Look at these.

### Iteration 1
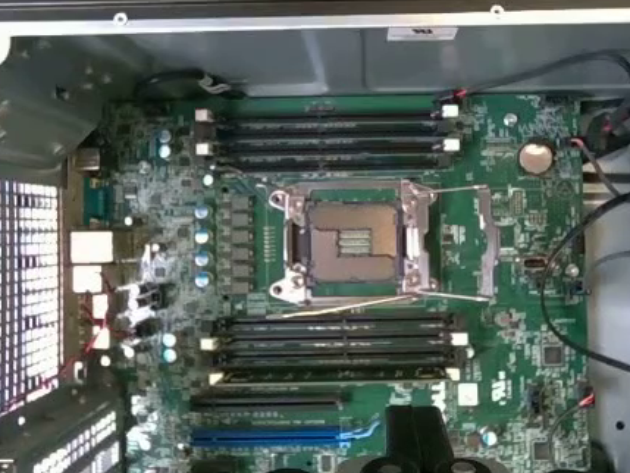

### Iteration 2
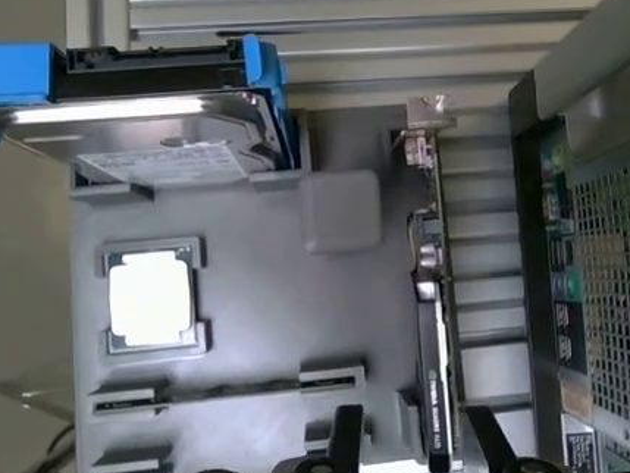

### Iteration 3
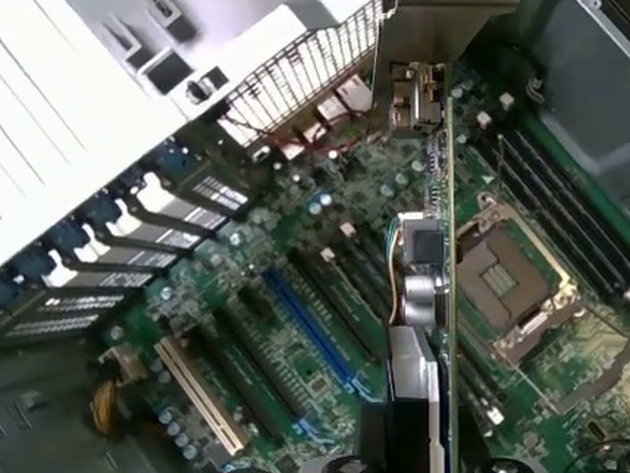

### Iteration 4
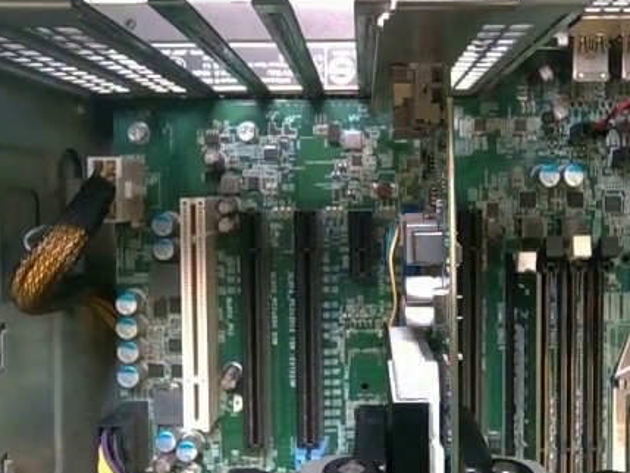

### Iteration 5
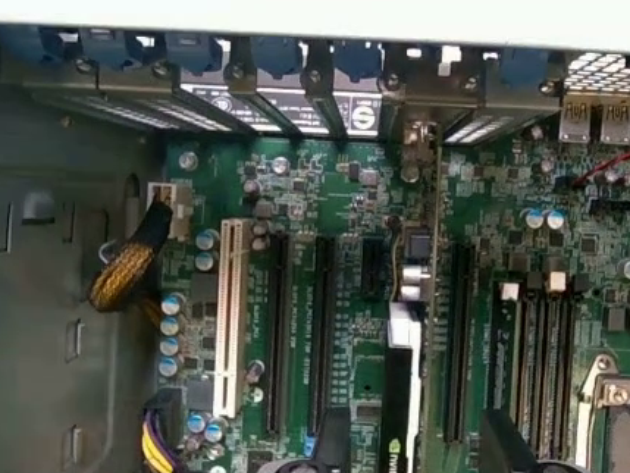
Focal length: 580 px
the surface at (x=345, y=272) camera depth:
10.4 in.
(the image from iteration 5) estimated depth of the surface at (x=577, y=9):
4.1 in.
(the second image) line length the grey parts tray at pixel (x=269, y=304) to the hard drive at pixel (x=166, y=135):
5.5 in.
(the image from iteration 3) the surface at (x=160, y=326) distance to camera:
15.7 in.
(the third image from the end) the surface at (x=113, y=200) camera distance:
11.4 in.
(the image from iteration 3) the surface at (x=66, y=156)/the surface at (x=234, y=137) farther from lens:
The surface at (x=66, y=156).
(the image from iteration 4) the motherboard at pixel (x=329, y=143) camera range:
8.7 in.
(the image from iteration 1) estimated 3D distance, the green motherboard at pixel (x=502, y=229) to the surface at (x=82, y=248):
9.7 in.
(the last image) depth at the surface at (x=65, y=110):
7.7 in.
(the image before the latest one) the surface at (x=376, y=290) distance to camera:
8.8 in.
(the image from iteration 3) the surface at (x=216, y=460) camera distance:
15.1 in.
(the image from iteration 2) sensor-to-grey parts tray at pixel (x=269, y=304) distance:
13.3 in.
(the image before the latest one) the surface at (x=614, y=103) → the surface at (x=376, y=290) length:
4.6 in.
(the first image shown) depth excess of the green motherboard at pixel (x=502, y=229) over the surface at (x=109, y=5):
5.2 in.
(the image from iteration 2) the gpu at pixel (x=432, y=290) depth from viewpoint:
10.3 in.
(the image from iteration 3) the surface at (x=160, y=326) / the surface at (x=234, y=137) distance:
5.6 in.
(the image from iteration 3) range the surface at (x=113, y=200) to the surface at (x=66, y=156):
7.1 in.
